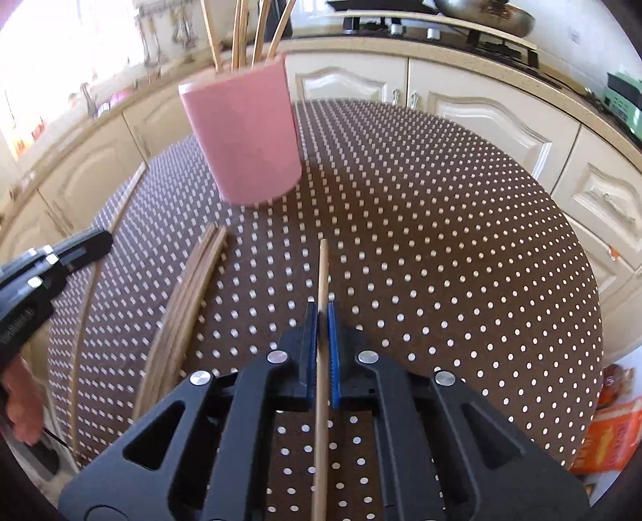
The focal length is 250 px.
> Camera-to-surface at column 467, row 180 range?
Somewhere near 19.9 cm.
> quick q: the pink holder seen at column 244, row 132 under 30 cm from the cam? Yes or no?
yes
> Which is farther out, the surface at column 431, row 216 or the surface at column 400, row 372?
The surface at column 431, row 216, it's more distant.
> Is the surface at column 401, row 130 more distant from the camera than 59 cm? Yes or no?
no
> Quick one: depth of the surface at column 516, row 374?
It's roughly 9.6 cm from the lens.
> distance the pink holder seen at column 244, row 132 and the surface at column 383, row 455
It's about 18.4 cm.
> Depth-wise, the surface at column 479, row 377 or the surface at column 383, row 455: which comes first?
The surface at column 383, row 455 is closest.
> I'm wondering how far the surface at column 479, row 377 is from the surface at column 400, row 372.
About 7.4 cm apart.
